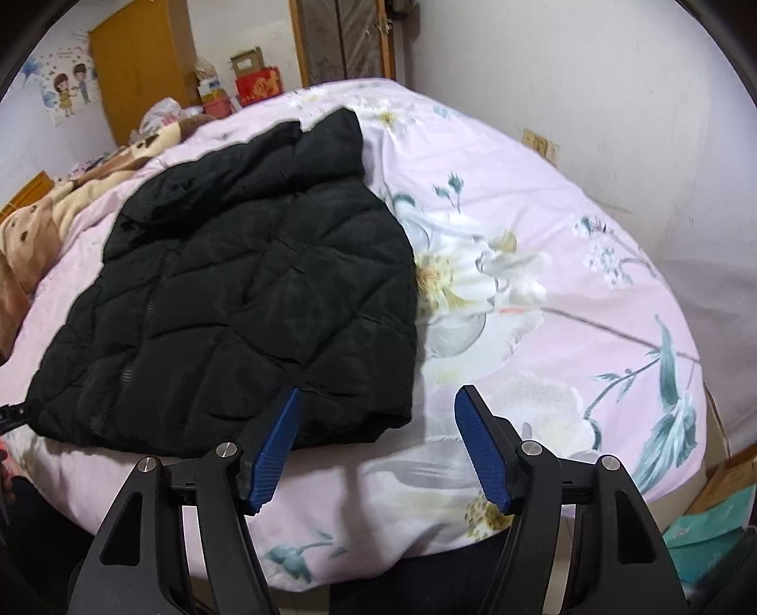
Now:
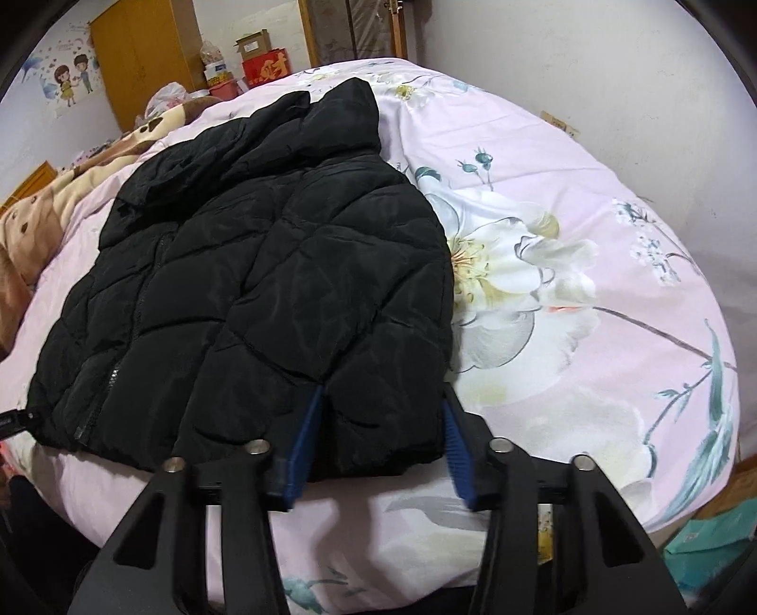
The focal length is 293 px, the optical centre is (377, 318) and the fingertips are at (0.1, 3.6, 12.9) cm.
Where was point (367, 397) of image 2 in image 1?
[345, 375]
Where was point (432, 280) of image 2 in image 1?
[399, 287]
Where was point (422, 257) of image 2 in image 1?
[391, 270]
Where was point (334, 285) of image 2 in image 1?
[320, 293]
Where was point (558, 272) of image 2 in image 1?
[512, 281]
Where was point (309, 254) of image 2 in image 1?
[301, 270]
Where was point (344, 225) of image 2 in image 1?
[330, 246]
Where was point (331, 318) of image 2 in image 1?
[317, 316]
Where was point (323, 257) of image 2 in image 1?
[312, 271]
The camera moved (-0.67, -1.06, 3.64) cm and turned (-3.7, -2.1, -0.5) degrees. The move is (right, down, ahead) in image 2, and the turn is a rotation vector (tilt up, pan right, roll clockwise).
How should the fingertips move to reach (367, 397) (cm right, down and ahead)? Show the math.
Match in image 1: (345, 375)
Lens distortion: small
Corrected for the turn = (345, 375) rotated by (3.7, 2.1, 0.5) degrees = (356, 355)
Disparity in y = 355 - 397 = -42 px
Pixels from centre = 355 - 318 = 37 px
Depth = (focal length * move down - pixels from centre * move ahead) / disparity = (293 * (-1.06) - 37 * 3.64) / (-42) = (-310.58 - 134.68) / (-42) = -445.26 / (-42) = 10.6 cm
Right of the camera = (x - centre x) * depth / focal length = (367 - 377) * 10.6 / 293 = -0.4 cm
Down from the camera = (y - centre y) * depth / focal length = (397 - 318) * 10.6 / 293 = 2.9 cm
From the fingertips = (right, down, depth) - fingertips = (-0.4, 2.9, 10.6) - (0.1, 3.6, 12.9) = (-0.5, -0.7, -2.3) cm
Would closing now pinch that exact spot? maybe
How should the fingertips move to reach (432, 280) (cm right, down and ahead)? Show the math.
Match in image 1: (399, 287)
Lens distortion: small
Corrected for the turn = (399, 287) rotated by (3.7, 2.1, 0.5) degrees = (410, 268)
Disparity in x = 410 - 432 = -22 px
Pixels from centre = 410 - 377 = 33 px
Depth = (focal length * move right - pixels from centre * move ahead) / disparity = (293 * (-0.67) - 33 * 3.64) / (-22) = (-196.31 - 120.12) / (-22) = -316.43 / (-22) = 14.4 cm
Right of the camera = (x - centre x) * depth / focal length = (432 - 377) * 14.4 / 293 = 2.7 cm
Down from the camera = (y - centre y) * depth / focal length = (280 - 318) * 14.4 / 293 = -1.9 cm
From the fingertips = (right, down, depth) - fingertips = (2.7, -1.9, 14.4) - (0.1, 3.6, 12.9) = (2.6, -5.5, 1.5) cm
Would closing now pinch that exact spot? no
